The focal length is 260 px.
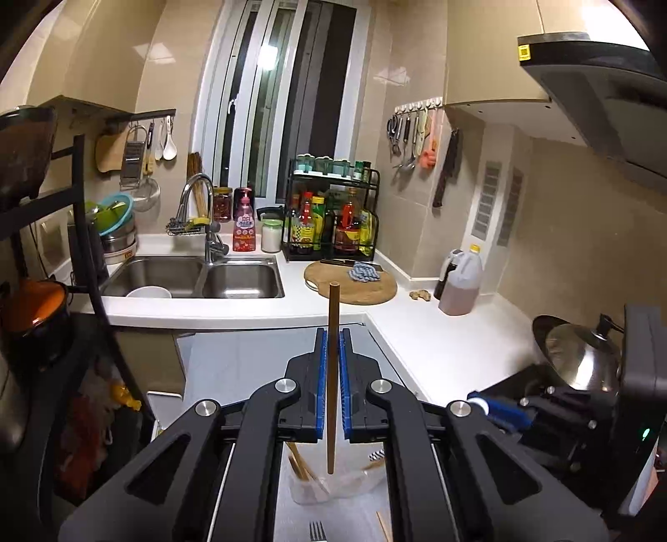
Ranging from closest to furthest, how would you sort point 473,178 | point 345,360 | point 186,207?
point 345,360 → point 186,207 → point 473,178

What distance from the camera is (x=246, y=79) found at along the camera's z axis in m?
0.929

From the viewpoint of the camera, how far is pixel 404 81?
2.859ft

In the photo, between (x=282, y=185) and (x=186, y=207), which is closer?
(x=186, y=207)

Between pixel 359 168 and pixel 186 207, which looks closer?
pixel 186 207

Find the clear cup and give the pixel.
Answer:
[333,483]

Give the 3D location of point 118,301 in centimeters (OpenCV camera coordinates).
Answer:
(-67.8, 9.6, 58.8)

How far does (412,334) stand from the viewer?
69.8 centimetres

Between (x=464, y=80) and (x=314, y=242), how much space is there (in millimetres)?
869

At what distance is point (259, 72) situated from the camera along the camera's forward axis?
0.927 meters

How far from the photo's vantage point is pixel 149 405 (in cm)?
67.8

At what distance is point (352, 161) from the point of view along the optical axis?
1.179m

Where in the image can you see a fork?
(317, 531)

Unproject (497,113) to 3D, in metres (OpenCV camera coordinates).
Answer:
(0.525, -0.505, 0.580)

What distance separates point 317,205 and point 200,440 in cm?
108.4

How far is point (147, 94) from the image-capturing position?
707 mm

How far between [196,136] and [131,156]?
0.332 meters

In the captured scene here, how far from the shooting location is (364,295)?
2.781 feet

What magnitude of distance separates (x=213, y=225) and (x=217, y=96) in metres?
0.669
